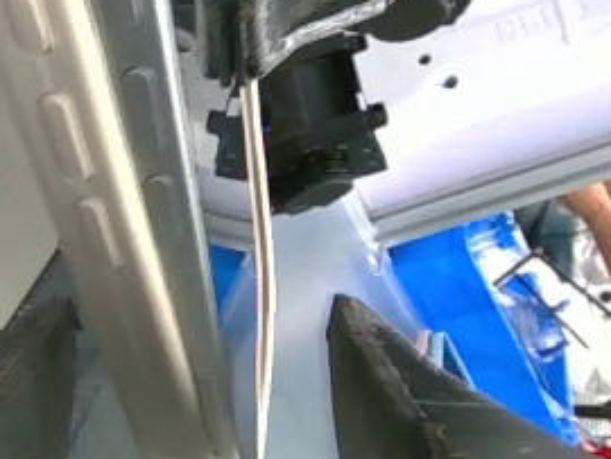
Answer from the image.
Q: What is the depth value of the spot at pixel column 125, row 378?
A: about 4.6 in
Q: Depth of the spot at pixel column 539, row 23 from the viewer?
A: about 18.7 in
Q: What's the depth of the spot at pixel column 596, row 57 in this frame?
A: about 18.8 in
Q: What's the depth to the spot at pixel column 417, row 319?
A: about 38.0 in
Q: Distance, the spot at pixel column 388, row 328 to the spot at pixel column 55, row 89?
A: about 2.4 in
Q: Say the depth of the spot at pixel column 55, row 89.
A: about 3.4 in
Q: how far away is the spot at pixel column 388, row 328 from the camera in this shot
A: about 5.0 in
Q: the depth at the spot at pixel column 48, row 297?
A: about 17.3 in
